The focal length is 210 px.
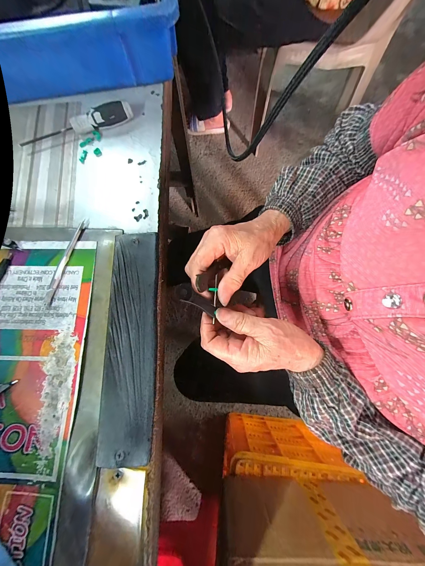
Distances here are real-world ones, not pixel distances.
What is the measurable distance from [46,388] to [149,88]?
403 millimetres

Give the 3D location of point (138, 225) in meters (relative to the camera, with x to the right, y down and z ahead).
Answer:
(-0.089, -0.070, 0.248)

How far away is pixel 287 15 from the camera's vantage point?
2.016 ft

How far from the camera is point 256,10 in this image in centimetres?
61.6

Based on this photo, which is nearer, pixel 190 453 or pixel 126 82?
pixel 126 82

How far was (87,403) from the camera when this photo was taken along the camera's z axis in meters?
0.20

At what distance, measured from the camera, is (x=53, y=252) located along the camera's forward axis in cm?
24.1

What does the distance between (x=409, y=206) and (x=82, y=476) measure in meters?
0.36

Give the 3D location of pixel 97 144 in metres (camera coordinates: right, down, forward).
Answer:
(-0.154, -0.186, 0.277)

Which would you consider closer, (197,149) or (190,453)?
(190,453)

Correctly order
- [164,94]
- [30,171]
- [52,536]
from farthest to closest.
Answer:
[164,94] → [30,171] → [52,536]

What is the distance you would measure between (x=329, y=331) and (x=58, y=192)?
1.240ft

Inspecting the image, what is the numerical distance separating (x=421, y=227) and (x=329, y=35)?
0.14 m

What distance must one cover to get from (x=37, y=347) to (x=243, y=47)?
1.08m

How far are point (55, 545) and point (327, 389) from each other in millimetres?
281

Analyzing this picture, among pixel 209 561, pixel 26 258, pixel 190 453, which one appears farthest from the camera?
pixel 190 453

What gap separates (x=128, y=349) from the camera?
8.19 inches

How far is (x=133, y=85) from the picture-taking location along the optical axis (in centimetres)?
29.1

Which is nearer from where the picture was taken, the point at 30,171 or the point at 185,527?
the point at 30,171

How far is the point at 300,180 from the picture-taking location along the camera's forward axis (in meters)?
0.27

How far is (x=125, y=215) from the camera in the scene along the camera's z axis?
0.25 meters

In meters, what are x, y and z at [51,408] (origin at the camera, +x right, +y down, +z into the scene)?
(-0.160, 0.125, 0.205)

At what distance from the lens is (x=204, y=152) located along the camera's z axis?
3.549 feet
